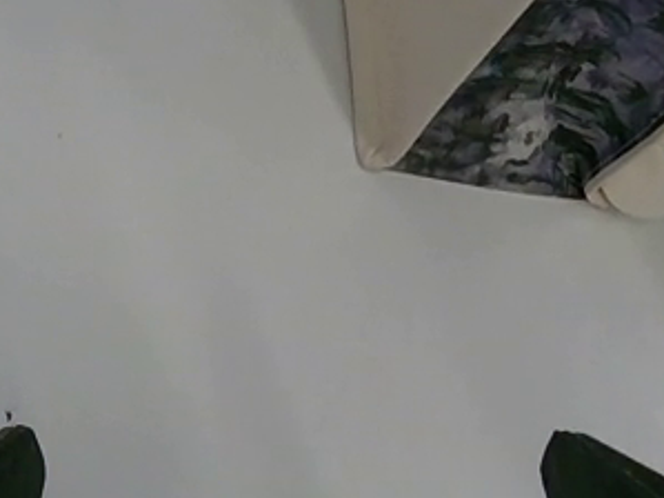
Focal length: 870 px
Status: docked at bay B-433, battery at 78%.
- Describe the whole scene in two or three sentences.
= A plain, pale grey-white surface fills most of the view. At the top right is a folded item that looks like fabric, with cream parts and a dark, mottled purple, green and grey pattern. Two dark gripper tips show at the bottom corners.
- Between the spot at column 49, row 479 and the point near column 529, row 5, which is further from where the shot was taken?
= point near column 529, row 5
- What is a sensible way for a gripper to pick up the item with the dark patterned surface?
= Pinch a folded edge gently.
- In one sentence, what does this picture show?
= A robot gripper's view of a pale surface with a folded cream and dark-patterned item near the top right.
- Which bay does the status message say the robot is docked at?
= Bay B-433
